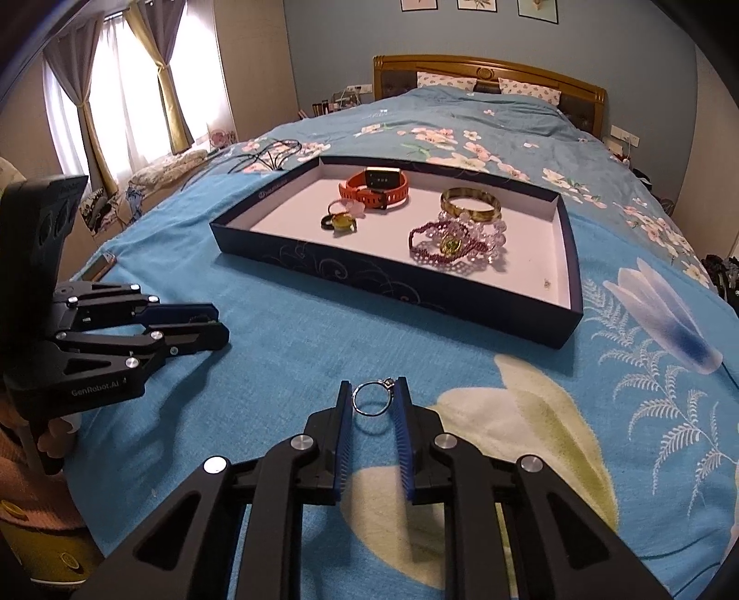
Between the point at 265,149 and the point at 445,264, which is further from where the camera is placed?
the point at 265,149

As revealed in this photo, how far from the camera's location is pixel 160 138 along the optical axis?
5.040ft

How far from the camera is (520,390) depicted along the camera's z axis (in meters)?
0.132

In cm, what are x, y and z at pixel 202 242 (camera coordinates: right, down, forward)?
(-18.6, -8.6, 26.5)

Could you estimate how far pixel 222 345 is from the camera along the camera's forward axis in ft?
0.537

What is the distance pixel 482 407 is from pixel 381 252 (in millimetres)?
138

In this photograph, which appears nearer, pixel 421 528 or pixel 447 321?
pixel 421 528

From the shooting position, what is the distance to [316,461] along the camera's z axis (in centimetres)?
7.0

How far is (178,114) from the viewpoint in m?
1.467

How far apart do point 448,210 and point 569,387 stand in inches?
7.49

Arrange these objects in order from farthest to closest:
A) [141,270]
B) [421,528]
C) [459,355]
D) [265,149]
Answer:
[265,149], [141,270], [459,355], [421,528]

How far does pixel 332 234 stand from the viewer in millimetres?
241

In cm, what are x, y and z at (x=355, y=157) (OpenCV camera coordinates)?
(-1.9, -20.1, 31.0)

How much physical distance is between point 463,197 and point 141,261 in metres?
0.388

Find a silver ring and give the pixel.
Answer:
(372, 398)

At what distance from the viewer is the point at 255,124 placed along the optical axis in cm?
196.9

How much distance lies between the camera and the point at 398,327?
0.168 meters

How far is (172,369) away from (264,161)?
0.851 meters
